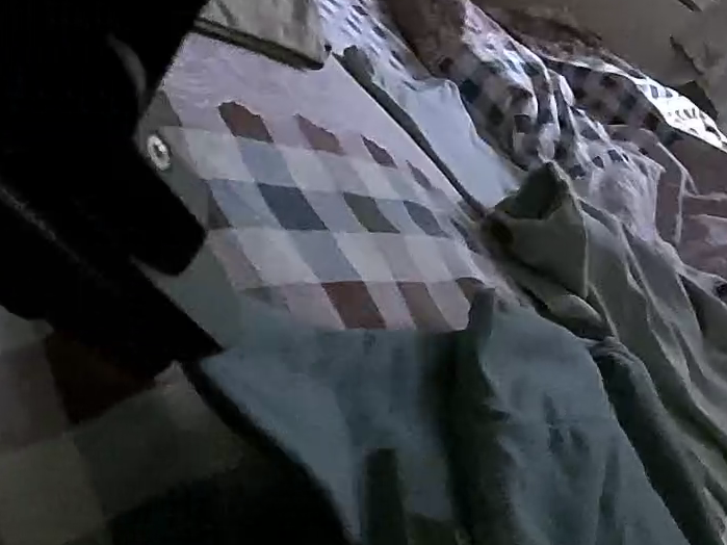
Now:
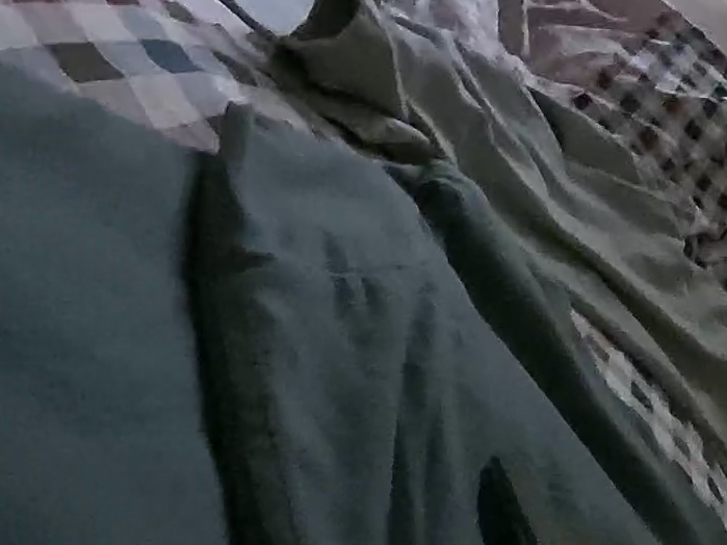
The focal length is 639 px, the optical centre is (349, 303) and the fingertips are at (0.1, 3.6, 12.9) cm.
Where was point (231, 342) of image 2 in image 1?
[480, 467]
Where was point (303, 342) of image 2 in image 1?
[530, 472]
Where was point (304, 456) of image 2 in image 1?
out of view
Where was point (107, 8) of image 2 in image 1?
[376, 167]
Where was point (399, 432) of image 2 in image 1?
[597, 541]
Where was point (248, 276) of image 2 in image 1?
[491, 426]
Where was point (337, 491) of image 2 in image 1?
out of view
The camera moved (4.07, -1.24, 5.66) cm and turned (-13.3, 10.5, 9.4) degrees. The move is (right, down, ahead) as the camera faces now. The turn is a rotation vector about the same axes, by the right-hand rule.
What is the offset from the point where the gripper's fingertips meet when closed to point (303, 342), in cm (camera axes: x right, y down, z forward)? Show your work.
In image 1: (530, 472)
Lens distortion: too large to triangulate
Depth by eye ~ 15.4 cm
Right of the camera = (x - centre x) * depth / focal length = (303 - 349) * 15.4 / 639 = -1.1 cm
Down from the camera = (y - centre y) * depth / focal length = (342 - 303) * 15.4 / 639 = 0.9 cm
From the fingertips = (right, down, depth) - fingertips = (-1.1, 0.9, 15.4) - (0.1, 3.6, 12.9) = (-1.2, -2.7, 2.5) cm
Would closing now pinch that exact spot? no
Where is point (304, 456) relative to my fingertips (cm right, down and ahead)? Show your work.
In image 1: out of view, so can't triangulate
Depth by eye ~ 13.3 cm
Right of the camera = (x - centre x) * depth / focal length = (304 - 349) * 13.3 / 639 = -0.9 cm
Down from the camera = (y - centre y) * depth / focal length = (456 - 303) * 13.3 / 639 = 3.2 cm
From the fingertips = (right, down, depth) - fingertips = (-0.9, 3.2, 13.3) - (0.1, 3.6, 12.9) = (-1.0, -0.4, 0.4) cm
Would closing now pinch that exact spot? yes
